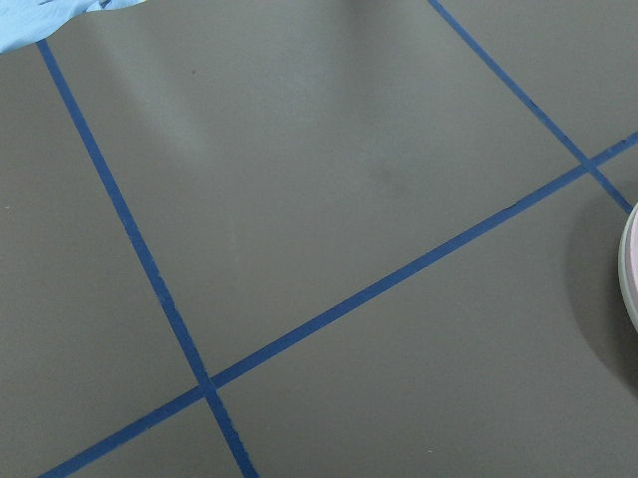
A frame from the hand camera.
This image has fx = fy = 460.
Along the camera's viewing axis, point 554,327 is 383 mm out.
From where the picture was taken, point 475,146 is about 449 mm away.
From the viewpoint of this photo, point 213,240 is 402 mm away.
The estimated depth of point 397,137 from the camera is 449 mm.
In this image, the depth of point 95,376 is roughly 355 mm.
In this photo, of point 587,381 and point 34,130, the one closer to the camera is point 587,381.
